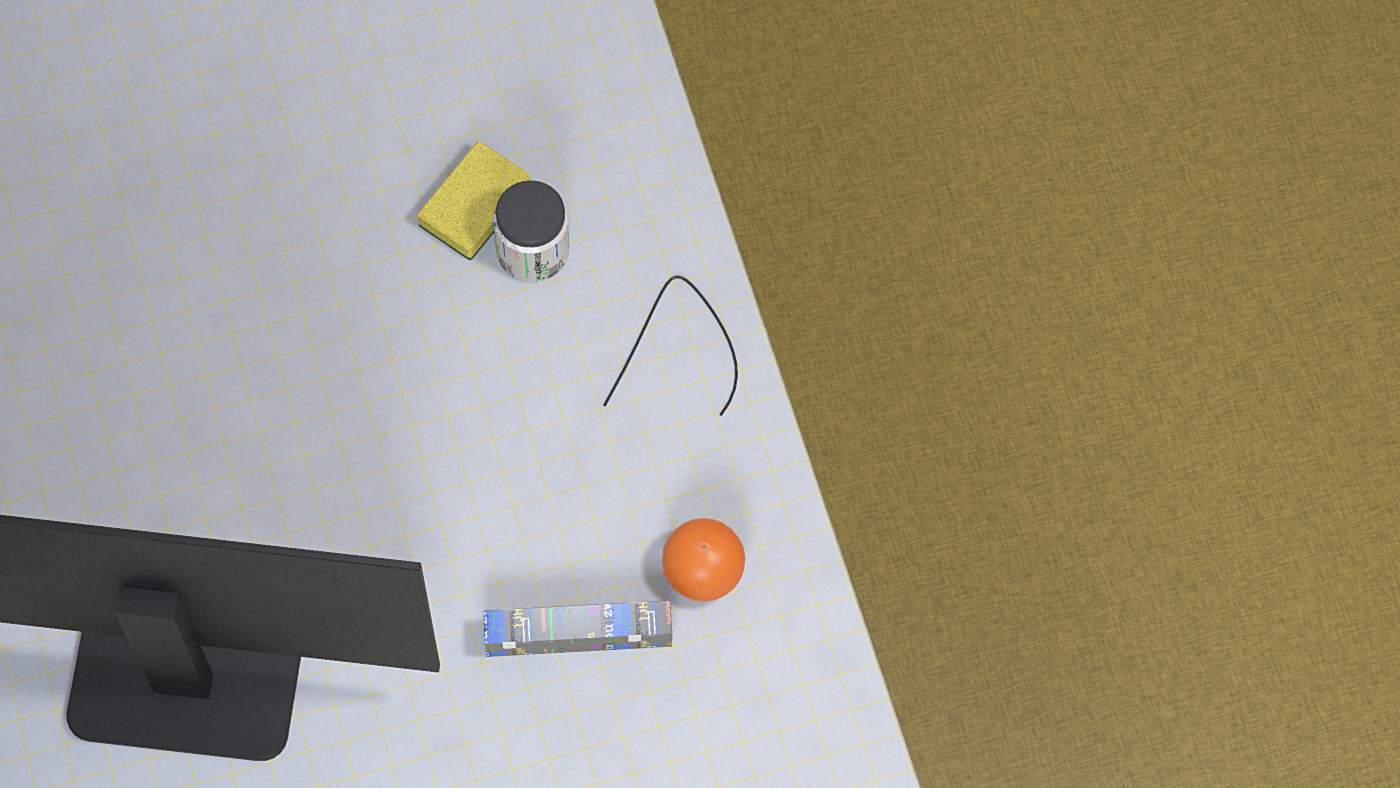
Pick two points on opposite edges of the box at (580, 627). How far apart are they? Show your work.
Actual span ≈ 18.6 cm
Endpoints: (484, 633), (671, 623)
Apparent span = √((671 − 484)² + (633 − 623)²) = 187 px
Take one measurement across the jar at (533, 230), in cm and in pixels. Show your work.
Actual span ≈ 7.4 cm
Endpoints: (495, 234), (568, 228)
Apparent span = √((568 − 495)² + (234 − 228)²) = 73 px
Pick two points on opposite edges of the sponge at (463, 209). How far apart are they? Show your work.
Actual span ≈ 11.4 cm
Endpoints: (442, 242), (501, 155)
Apparent span = √((501 − 442)² + (242 − 155)²) = 105 px
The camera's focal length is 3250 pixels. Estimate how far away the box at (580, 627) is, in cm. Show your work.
Depth = focal length × actual span / apparent span = 3250 × 18.6 / 187 = 323.3 cm
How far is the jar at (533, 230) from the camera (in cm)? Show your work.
Depth = focal length × actual span / apparent span = 3250 × 7.4 / 73 = 329.5 cm
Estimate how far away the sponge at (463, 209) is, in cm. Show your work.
Depth = focal length × actual span / apparent span = 3250 × 11.4 / 105 = 352.9 cm
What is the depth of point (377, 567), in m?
2.835
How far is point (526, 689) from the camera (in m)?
3.235
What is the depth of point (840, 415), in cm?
414.9
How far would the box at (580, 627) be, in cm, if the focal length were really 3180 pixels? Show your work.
Depth = focal length × actual span / apparent span = 3180 × 18.6 / 187 = 316.3 cm
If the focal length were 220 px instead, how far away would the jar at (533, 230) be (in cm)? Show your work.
Depth = focal length × actual span / apparent span = 220 × 7.4 / 73 = 22.3 cm
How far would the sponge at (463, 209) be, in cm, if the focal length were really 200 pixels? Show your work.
Depth = focal length × actual span / apparent span = 200 × 11.4 / 105 = 21.7 cm
